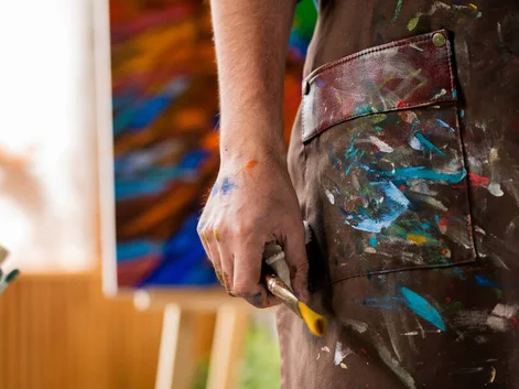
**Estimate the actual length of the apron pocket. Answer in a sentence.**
I make the apron pocket about 0.186 m.

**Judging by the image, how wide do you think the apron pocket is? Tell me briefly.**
0.131 m

